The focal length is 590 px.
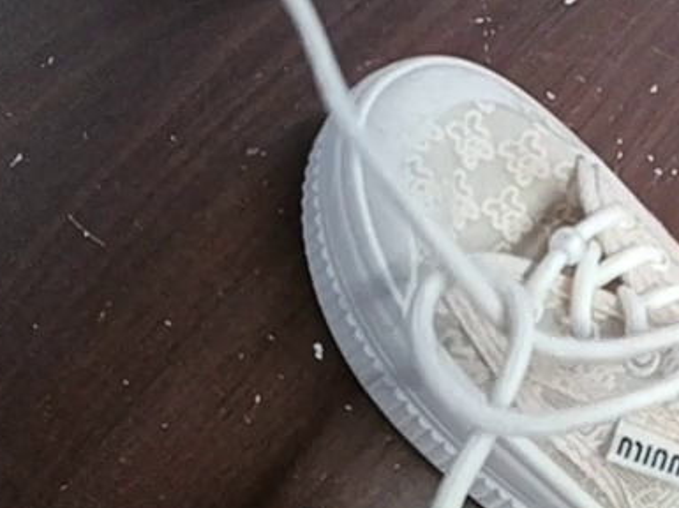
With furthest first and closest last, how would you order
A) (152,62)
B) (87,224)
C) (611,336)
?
(152,62)
(87,224)
(611,336)

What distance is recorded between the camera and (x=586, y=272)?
139mm

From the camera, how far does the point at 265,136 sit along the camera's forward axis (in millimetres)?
213

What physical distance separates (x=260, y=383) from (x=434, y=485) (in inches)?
2.40

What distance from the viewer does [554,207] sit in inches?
6.75

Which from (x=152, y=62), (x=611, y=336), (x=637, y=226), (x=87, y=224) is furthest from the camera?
(x=152, y=62)

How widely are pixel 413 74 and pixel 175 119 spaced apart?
9.3 cm

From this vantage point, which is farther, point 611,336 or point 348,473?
point 348,473

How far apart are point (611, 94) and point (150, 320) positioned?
21.6 cm

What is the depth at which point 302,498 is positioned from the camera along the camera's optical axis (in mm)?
162

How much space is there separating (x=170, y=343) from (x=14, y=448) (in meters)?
0.060

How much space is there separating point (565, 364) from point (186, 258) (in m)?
0.121

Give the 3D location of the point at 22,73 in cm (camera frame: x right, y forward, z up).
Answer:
(-13.2, 21.5, 7.4)

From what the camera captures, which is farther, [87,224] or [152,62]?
[152,62]

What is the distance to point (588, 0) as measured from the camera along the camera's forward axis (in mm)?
277

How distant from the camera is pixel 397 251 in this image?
0.482ft

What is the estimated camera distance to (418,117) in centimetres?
16.0

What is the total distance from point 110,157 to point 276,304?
82mm

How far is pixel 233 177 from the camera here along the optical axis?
0.670ft

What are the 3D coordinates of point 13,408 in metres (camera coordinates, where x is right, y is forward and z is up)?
(-0.103, 0.162, -0.045)

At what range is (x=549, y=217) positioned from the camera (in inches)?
6.78

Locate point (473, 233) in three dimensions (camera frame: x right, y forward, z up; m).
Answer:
(0.038, 0.166, 0.006)
